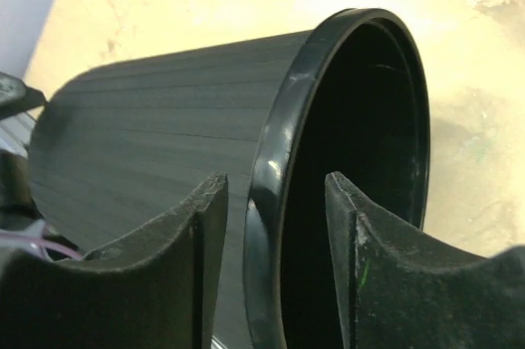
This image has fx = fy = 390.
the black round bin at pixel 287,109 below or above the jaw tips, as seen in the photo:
above
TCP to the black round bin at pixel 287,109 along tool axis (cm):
2.5
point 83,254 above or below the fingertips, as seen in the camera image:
below
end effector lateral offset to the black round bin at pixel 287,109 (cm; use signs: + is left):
-0.4
